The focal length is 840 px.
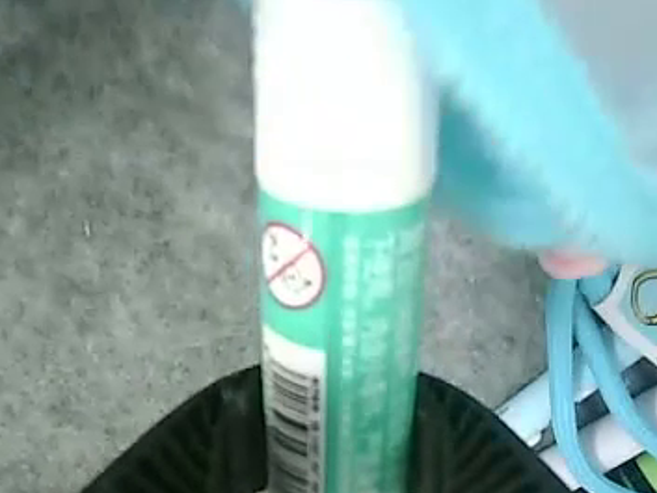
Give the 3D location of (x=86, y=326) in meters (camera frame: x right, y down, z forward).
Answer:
(-0.058, 0.019, 0.207)

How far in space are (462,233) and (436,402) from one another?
78 mm

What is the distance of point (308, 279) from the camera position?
103 mm

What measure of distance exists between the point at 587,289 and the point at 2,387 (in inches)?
5.68

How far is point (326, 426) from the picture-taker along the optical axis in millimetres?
112

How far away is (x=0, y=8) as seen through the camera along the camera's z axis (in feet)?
0.594

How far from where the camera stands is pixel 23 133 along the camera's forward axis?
0.191m

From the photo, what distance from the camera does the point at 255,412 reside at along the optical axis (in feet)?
0.390

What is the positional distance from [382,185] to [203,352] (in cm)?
12.2

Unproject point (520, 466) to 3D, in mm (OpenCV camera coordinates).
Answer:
(24, 28, 104)

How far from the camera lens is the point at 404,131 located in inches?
3.72

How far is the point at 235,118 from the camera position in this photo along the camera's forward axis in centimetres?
18.7

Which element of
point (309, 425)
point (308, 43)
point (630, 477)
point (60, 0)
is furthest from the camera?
point (630, 477)

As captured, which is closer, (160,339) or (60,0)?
(60,0)

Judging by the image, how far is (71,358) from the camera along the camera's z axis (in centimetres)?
21.1

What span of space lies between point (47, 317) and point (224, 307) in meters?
0.042

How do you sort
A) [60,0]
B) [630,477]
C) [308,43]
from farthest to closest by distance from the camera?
[630,477] > [60,0] > [308,43]

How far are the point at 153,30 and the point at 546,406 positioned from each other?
12.5 cm

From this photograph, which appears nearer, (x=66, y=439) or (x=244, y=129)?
(x=244, y=129)

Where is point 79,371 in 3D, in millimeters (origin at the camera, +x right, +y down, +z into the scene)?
(-61, 31, 212)

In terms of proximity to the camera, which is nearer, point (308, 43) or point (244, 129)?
point (308, 43)

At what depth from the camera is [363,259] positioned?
10.0 cm
